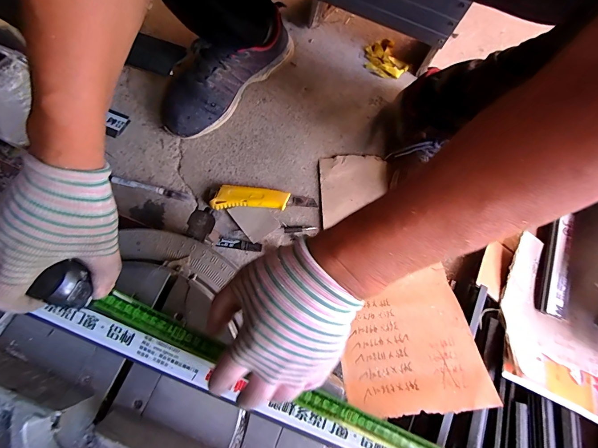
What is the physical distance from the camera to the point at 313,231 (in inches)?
20.64

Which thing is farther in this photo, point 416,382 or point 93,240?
point 416,382

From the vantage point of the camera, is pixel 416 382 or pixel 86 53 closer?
pixel 86 53

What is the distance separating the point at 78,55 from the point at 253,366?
10.80 inches

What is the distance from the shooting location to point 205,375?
344 mm

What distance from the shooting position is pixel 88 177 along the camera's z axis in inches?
10.35

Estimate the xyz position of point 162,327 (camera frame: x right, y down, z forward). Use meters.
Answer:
(-0.143, 0.108, 0.333)

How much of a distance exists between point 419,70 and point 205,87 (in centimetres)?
40.9

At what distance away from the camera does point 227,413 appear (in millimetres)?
358

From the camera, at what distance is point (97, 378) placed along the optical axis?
0.348m

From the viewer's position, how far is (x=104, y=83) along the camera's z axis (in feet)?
0.838

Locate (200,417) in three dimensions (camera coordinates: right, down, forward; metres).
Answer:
(-0.109, 0.214, 0.354)

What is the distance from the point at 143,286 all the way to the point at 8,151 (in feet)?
1.252

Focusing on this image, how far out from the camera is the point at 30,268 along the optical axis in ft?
0.836

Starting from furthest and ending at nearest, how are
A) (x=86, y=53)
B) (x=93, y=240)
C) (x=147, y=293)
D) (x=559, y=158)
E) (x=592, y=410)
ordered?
(x=592, y=410)
(x=147, y=293)
(x=93, y=240)
(x=86, y=53)
(x=559, y=158)

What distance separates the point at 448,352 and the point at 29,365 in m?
0.496

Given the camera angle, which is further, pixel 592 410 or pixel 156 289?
pixel 592 410

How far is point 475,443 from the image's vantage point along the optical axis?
44.0 centimetres

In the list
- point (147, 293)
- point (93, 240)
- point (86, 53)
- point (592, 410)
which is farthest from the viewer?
point (592, 410)

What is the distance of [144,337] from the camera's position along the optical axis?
13.57 inches

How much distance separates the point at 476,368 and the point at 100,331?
460 mm

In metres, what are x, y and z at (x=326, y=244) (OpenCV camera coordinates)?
(0.021, 0.016, 0.249)

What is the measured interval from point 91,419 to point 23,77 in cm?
46.4
